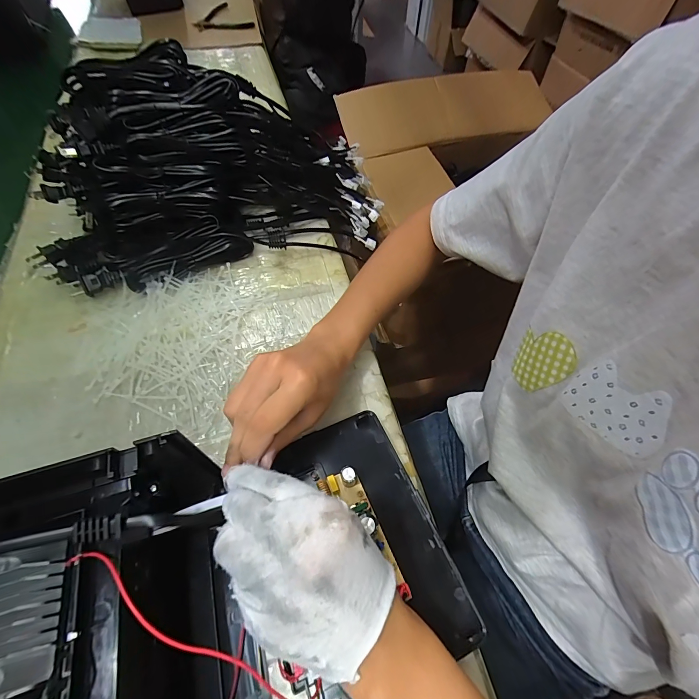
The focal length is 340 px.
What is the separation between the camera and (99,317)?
0.390m

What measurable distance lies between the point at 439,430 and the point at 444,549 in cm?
25.3

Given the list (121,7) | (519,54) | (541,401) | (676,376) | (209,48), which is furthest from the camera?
(519,54)

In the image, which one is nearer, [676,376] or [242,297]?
[676,376]

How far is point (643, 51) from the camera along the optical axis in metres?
0.204

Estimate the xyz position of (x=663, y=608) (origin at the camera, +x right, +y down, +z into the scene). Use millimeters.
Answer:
(187, 154, 205)

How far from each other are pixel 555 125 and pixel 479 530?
41.6 cm

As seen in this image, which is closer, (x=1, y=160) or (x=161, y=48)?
(x=161, y=48)

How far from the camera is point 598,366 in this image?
227 mm

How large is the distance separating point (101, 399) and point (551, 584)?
48.5 centimetres

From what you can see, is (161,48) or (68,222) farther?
(68,222)

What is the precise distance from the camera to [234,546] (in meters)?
0.177

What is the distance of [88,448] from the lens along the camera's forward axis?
1.058ft

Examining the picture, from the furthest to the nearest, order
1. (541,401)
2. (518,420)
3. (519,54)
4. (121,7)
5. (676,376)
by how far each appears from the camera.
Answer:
(519,54), (121,7), (518,420), (541,401), (676,376)

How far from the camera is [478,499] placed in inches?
15.84

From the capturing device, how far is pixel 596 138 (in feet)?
0.745

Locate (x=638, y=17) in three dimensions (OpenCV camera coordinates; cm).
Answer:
(101.4, -116.3, 121.0)

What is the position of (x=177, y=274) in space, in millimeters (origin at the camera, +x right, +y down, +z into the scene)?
(-209, -92, 420)

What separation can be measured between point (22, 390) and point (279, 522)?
1.117ft

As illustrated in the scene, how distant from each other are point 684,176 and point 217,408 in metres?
0.382

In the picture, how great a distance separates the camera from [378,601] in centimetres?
18.8

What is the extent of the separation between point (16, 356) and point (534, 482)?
535 mm

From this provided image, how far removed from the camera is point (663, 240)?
18.9 cm
